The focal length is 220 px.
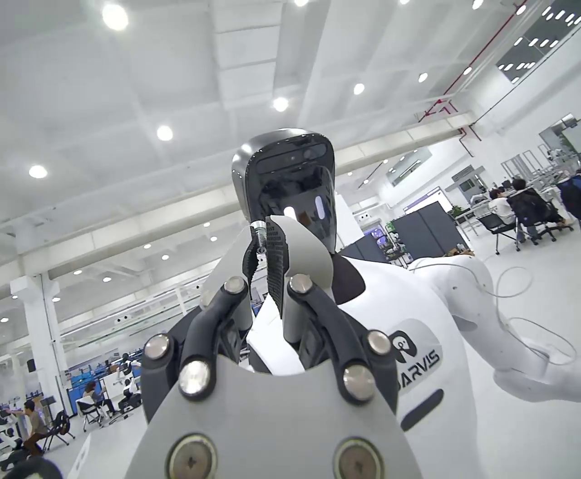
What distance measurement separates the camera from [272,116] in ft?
12.088

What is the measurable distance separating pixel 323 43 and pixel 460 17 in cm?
245.2

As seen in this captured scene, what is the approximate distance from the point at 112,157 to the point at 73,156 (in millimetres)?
470

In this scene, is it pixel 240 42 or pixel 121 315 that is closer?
pixel 240 42

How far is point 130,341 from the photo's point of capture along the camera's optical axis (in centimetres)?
518.9

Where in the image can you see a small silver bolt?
(260,231)

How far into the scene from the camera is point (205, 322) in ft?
0.242

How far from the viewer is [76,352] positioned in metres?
4.819

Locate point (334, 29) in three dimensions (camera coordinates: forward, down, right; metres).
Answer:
(2.724, -2.742, 0.764)

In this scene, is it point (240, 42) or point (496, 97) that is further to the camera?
point (496, 97)

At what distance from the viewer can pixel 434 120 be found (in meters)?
5.134

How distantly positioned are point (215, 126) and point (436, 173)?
517.2 centimetres

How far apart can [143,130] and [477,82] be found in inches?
259.02

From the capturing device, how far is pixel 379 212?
19.309 ft

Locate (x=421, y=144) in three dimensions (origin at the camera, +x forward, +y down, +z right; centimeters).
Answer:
(514.7, -221.5, 354.6)

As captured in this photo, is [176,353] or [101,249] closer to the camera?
[176,353]

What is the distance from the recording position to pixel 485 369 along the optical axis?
1.374m

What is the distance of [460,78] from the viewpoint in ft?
14.118
